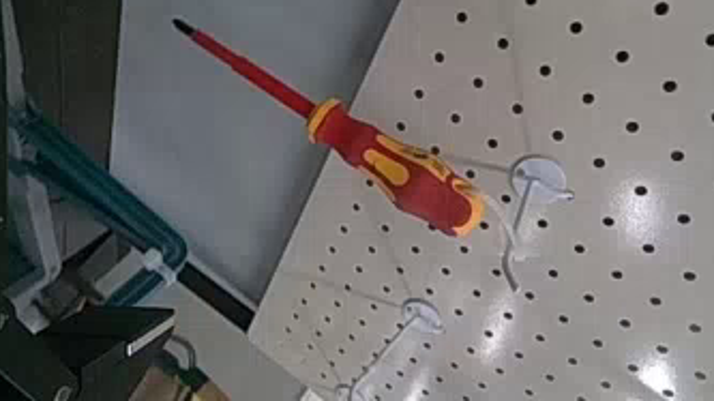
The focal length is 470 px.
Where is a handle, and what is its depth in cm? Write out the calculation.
Pixel: (427, 191)
Edges: (310, 121), (481, 219)
Size in the image = √((481 − 310)² + (219 − 121)²) = 197 px
Real size ≈ 9.9 cm
Depth = focal length × real size / size in the image = 470 × 9.9 / 197 = 23.6 cm
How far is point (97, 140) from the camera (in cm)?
52.0
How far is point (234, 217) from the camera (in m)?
0.497
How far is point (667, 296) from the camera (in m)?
0.294
